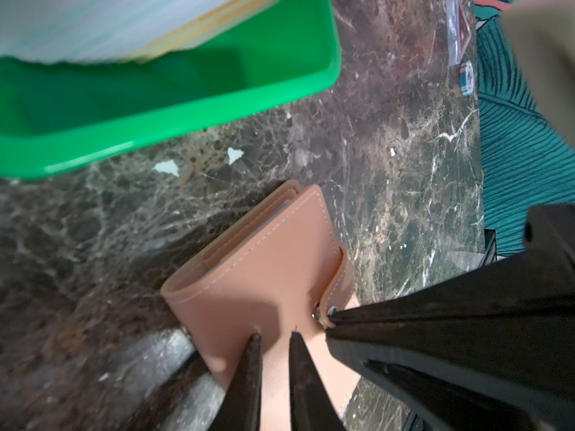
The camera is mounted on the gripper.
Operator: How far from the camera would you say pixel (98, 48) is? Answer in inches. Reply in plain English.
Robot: Close to 2 inches.
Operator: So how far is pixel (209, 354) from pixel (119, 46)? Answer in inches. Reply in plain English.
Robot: It comes to 4 inches.
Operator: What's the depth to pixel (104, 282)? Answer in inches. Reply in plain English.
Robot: 3 inches from the camera.
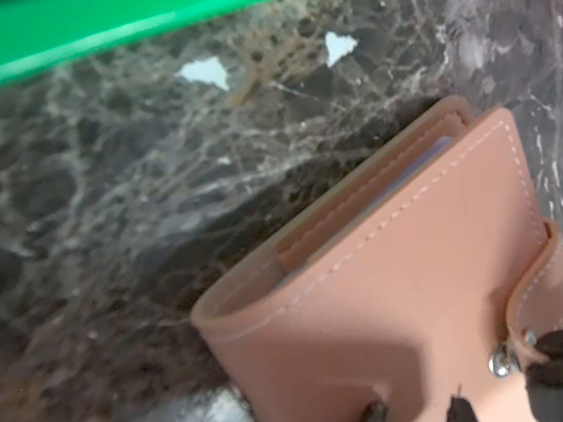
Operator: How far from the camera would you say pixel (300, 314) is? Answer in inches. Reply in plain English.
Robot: Close to 3 inches.
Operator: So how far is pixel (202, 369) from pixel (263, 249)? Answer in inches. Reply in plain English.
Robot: It comes to 1 inch.
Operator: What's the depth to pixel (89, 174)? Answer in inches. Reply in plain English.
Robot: 3 inches from the camera.
